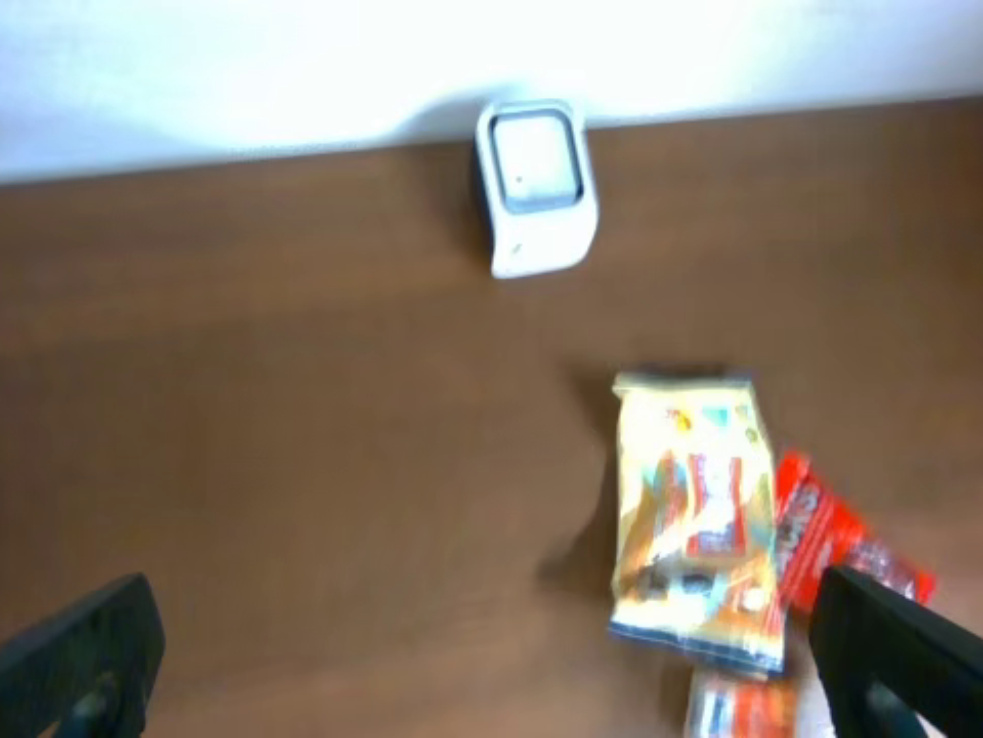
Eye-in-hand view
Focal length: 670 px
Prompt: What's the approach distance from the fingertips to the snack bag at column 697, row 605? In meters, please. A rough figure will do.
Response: 0.27 m

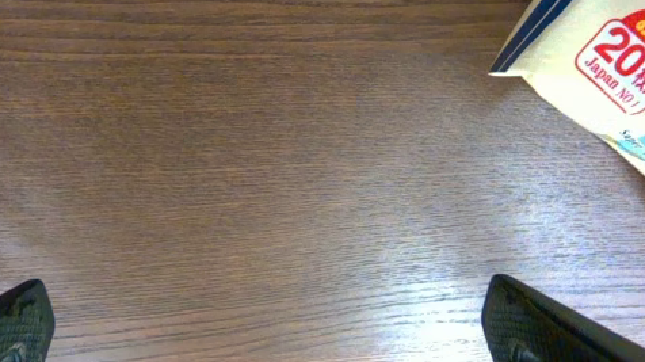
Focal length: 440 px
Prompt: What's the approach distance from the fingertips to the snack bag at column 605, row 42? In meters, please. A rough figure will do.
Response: 0.10 m

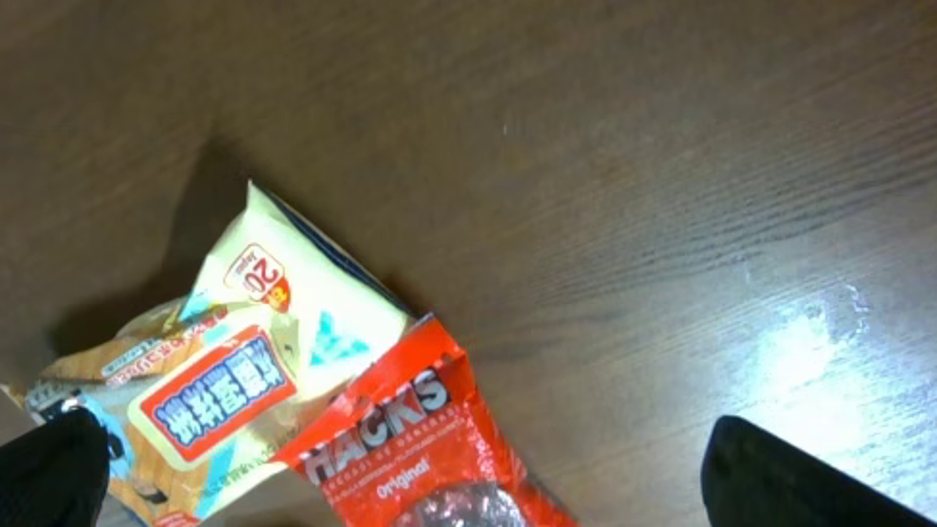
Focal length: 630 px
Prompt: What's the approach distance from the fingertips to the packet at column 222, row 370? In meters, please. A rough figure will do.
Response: 0.18 m

